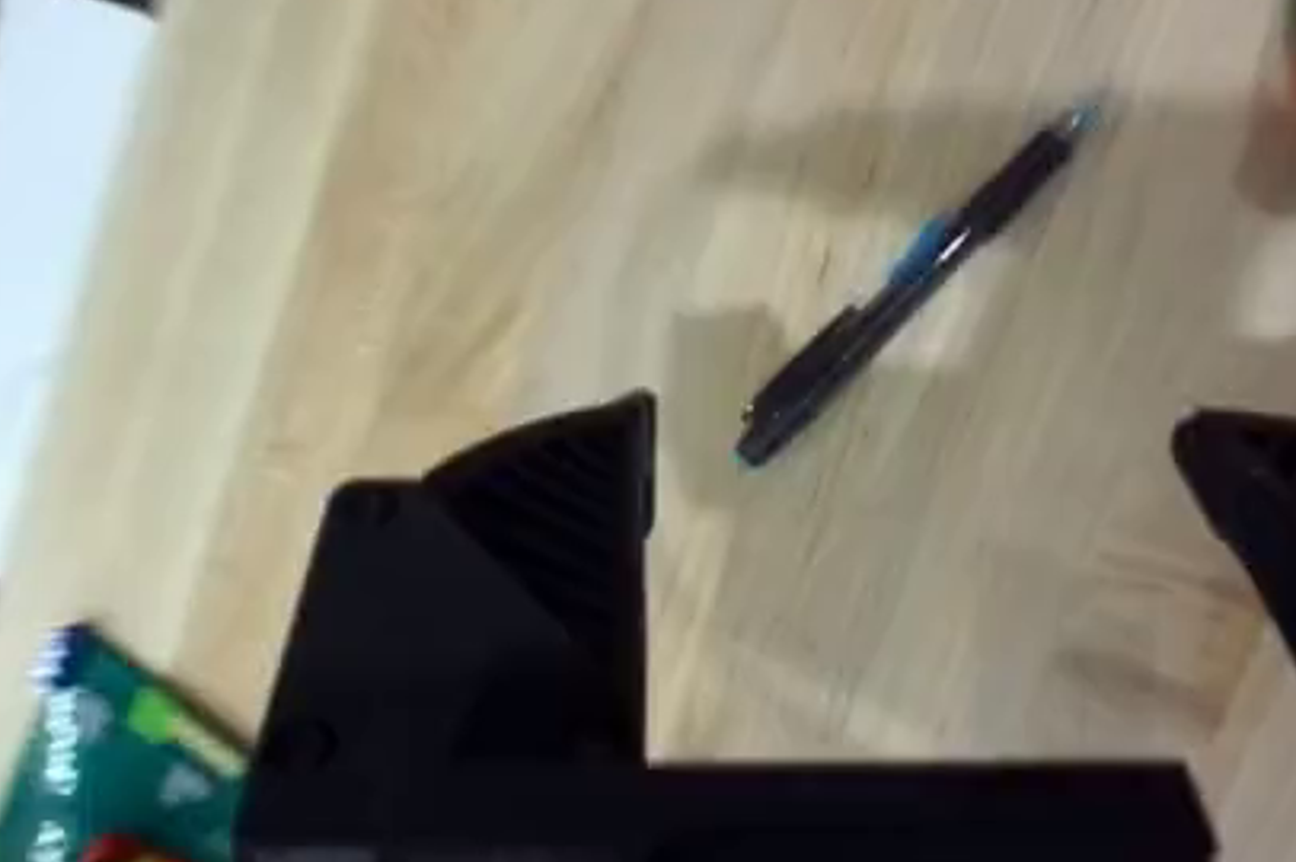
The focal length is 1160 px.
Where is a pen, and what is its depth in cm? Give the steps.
Pixel: (911, 282)
Endpoints: (736, 455), (1093, 99)
Apparent size = √((1093 - 736)² + (455 - 99)²) = 504 px
Physical size ≈ 14.2 cm
Depth = focal length · physical size / apparent size = 1160 · 14.2 / 504 = 32.7 cm
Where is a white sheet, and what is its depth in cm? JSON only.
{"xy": [7, 253], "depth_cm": 77.7}
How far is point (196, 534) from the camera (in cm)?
42.0
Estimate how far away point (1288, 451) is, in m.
0.178
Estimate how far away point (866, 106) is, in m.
0.340
